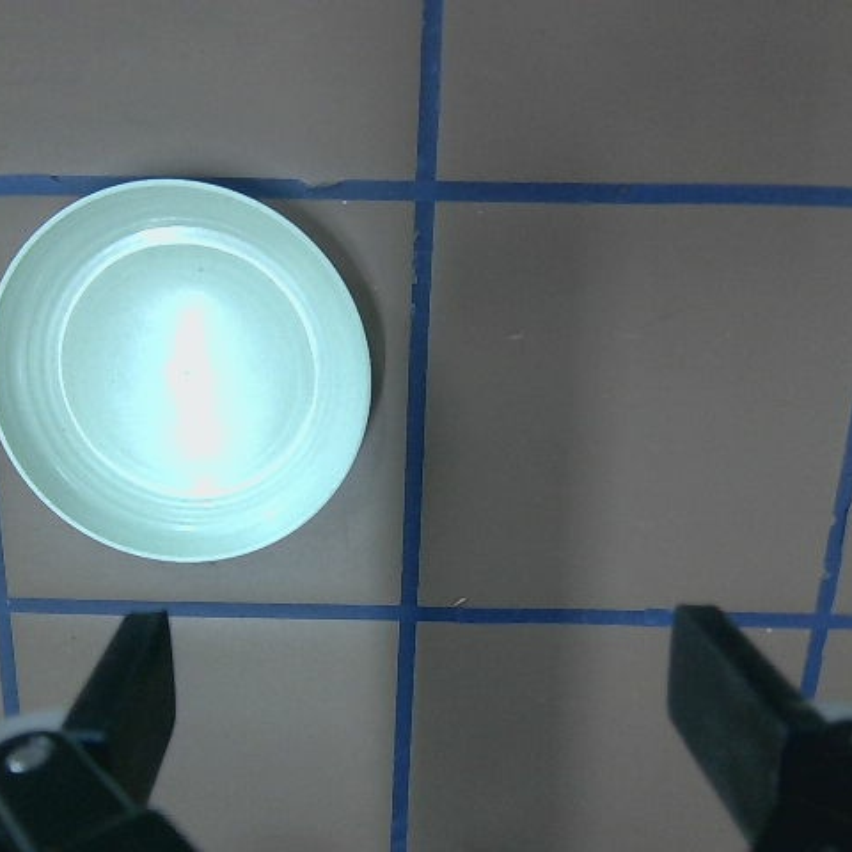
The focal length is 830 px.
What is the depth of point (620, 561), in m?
0.473
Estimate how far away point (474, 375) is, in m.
0.444
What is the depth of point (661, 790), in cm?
51.6
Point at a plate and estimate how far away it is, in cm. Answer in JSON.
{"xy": [178, 355], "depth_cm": 43.8}
